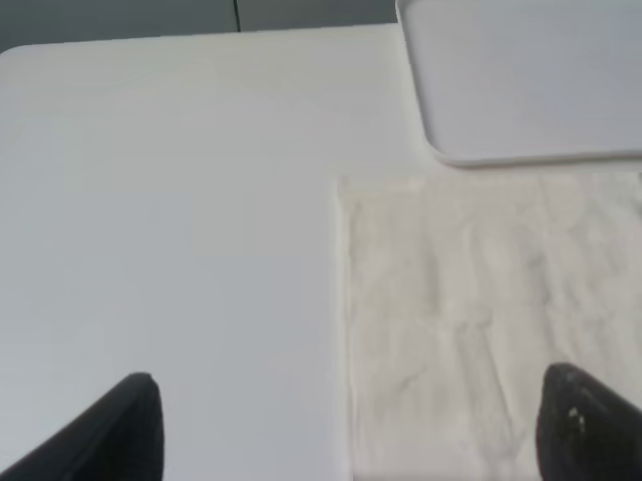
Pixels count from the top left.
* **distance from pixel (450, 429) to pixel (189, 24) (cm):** 51
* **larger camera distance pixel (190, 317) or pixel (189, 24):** pixel (189, 24)
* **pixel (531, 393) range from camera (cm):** 38
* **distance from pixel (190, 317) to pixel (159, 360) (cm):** 4
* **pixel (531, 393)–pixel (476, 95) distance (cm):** 30
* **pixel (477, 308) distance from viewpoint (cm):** 42
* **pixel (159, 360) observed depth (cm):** 40
